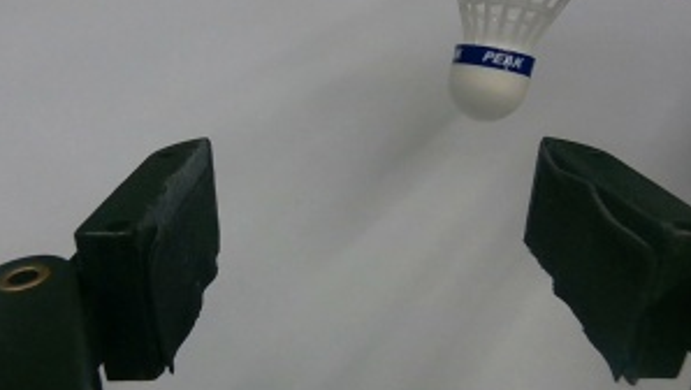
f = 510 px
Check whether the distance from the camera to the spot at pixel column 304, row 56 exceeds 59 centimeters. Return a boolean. False
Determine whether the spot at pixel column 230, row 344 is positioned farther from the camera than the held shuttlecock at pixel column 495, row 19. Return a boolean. True
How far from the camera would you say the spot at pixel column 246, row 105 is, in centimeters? 27.2
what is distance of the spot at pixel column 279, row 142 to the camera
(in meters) 0.257
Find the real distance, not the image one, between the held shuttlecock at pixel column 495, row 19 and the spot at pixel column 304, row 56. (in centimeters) 17.5
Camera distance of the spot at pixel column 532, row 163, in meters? 0.274
